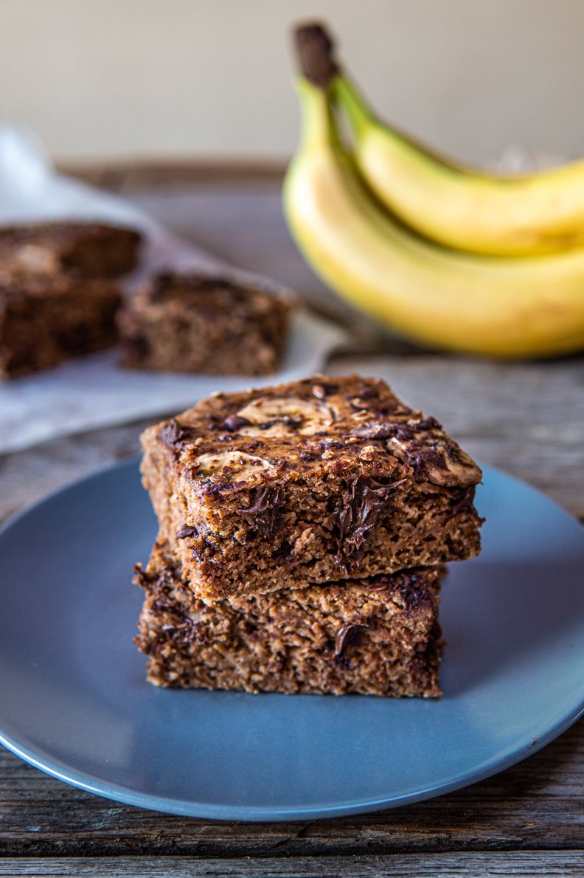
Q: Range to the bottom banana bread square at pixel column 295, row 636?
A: About 31 centimeters
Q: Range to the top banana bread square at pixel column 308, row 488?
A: About 30 centimeters
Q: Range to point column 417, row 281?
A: About 48 centimeters
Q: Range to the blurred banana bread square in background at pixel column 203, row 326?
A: About 49 centimeters
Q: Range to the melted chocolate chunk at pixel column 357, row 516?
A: About 31 centimeters
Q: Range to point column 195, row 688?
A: About 31 centimeters
